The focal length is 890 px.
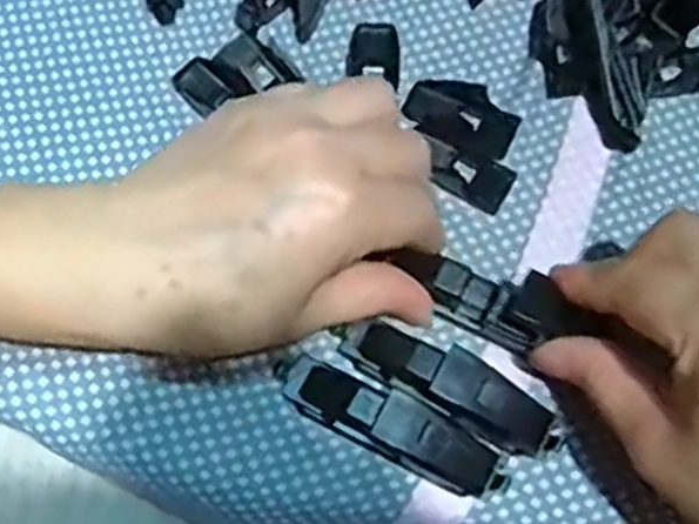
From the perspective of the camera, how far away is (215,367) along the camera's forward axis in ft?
1.00

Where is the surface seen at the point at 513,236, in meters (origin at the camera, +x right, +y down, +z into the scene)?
(0.059, -0.009, 0.324)

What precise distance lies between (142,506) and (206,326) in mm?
150

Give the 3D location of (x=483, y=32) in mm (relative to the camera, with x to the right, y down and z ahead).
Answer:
(52, -90, 351)

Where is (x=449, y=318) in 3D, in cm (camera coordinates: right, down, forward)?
(3.4, 2.0, 31.0)

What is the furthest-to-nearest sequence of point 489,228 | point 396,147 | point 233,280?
point 489,228
point 396,147
point 233,280

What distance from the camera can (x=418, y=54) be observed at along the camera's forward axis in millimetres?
346

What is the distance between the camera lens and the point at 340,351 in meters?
0.30

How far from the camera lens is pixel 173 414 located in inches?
11.72

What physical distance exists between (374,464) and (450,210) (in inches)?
3.73

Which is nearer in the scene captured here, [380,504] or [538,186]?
[380,504]

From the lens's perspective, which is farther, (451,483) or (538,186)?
(538,186)

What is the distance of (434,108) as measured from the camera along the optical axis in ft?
1.09

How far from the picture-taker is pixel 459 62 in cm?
34.5

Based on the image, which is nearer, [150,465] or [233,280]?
[233,280]

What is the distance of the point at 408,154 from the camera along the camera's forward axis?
278 mm

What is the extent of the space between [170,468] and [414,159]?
0.423 feet

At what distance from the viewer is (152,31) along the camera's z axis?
0.35 m

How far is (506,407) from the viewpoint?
0.949ft

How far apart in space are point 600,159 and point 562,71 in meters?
0.04

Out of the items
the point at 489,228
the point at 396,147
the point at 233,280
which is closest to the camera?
the point at 233,280

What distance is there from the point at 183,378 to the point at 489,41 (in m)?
0.17

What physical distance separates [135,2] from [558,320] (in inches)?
7.92
